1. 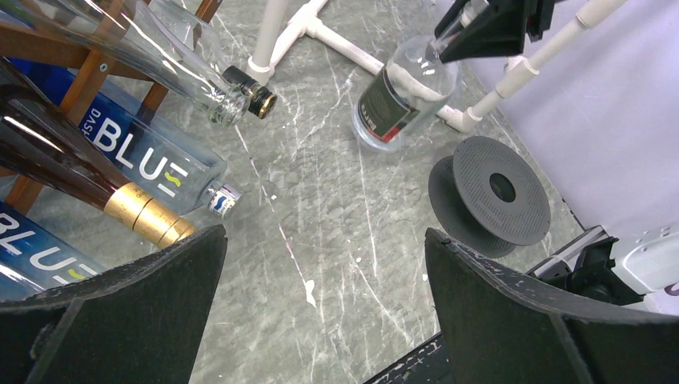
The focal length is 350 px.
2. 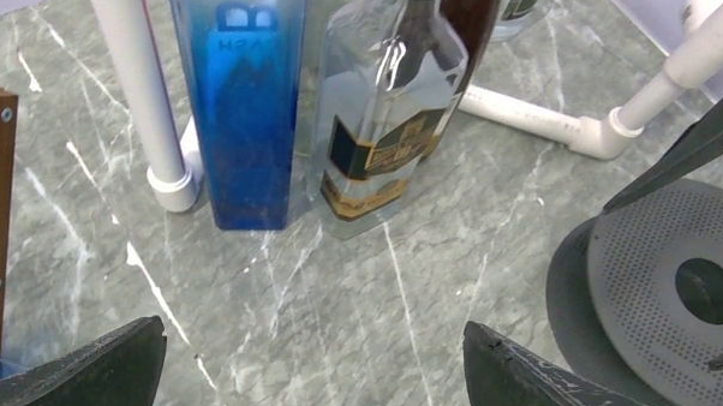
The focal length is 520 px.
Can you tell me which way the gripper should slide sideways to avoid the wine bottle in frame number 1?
right

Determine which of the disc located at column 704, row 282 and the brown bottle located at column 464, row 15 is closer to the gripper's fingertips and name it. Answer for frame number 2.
the brown bottle

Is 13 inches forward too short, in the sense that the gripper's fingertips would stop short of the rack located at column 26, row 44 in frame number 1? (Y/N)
N

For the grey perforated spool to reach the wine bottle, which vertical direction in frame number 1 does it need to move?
up

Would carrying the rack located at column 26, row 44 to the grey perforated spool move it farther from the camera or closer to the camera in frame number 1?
farther

